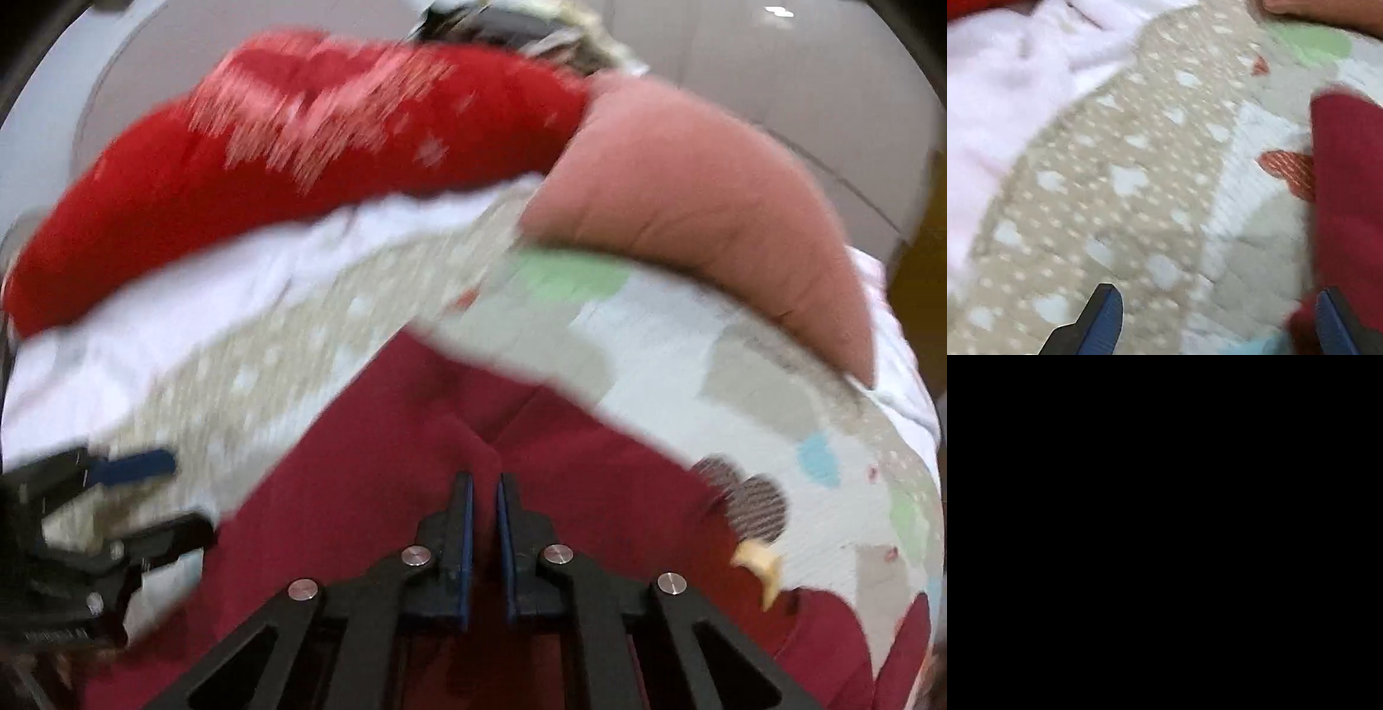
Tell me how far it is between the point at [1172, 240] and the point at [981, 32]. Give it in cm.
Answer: 20.5 cm
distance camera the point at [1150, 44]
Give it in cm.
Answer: 26.0 cm
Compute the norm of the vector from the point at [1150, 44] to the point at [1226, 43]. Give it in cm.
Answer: 6.8 cm
